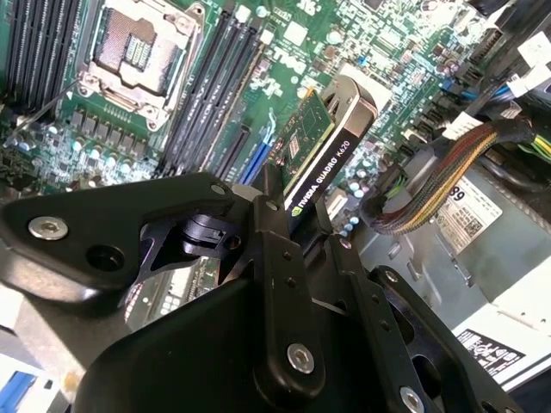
Q: Tell me how far into the scene the spot at pixel x=77, y=292 sits, measured from the camera. In mm, please. No need to be exact.
A: 61
Q: What's the distance from my viewpoint to the spot at pixel x=47, y=163 in mm? No need to be exact.
A: 294
Q: Range to the spot at pixel x=172, y=280 in mm? No need to be exact.
A: 290
